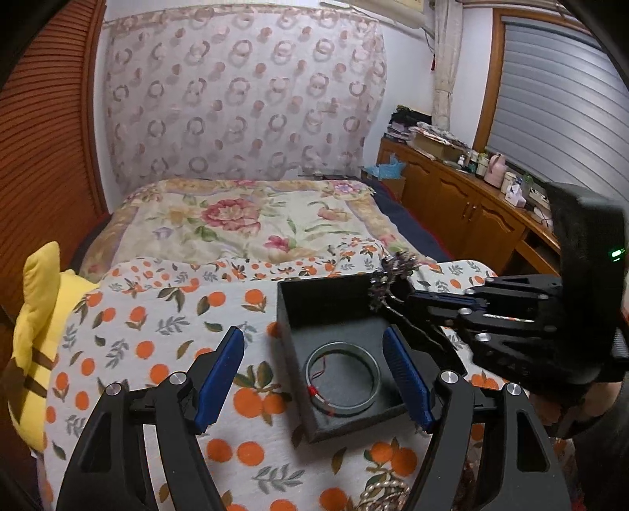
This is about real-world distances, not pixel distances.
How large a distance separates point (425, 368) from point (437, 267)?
323mm

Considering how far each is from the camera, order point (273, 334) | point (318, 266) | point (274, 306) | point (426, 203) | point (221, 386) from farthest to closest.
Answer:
point (426, 203) > point (318, 266) > point (274, 306) > point (273, 334) > point (221, 386)

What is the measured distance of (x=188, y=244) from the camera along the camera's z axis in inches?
29.98

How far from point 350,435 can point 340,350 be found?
84 millimetres

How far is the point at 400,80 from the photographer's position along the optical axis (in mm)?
1612

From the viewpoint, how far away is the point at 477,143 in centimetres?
142.3

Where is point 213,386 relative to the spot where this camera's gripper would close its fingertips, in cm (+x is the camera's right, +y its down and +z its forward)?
(-3.7, 1.0, -5.4)

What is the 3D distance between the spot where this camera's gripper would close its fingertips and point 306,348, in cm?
9.9

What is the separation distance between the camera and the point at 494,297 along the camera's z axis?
0.471 ft

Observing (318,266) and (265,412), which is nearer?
(265,412)

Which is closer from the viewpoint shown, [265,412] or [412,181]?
[265,412]

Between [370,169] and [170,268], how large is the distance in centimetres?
176.1

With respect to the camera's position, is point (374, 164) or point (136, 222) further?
point (374, 164)

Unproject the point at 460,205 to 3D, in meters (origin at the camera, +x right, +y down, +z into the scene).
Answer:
(0.948, -0.401, 1.326)

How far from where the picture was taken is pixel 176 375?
73 millimetres

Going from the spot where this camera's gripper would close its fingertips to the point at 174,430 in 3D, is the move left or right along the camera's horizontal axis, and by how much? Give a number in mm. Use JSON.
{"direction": "left", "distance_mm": 39}

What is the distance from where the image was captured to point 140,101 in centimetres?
113.1

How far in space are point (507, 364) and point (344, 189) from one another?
1.313m

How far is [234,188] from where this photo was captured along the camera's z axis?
45.27 inches

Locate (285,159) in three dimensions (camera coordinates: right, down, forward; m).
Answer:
(-0.237, -0.911, 1.886)

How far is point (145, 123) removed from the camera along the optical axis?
49.81 inches

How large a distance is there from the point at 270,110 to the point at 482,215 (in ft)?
5.522

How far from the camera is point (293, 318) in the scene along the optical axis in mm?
231

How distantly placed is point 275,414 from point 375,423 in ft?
0.269

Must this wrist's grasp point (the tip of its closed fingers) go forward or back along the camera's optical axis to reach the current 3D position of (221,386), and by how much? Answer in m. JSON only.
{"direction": "back", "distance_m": 0.047}

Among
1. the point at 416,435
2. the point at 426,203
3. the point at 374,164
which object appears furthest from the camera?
the point at 374,164

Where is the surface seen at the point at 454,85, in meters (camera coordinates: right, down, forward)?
(1.234, -1.600, 1.403)
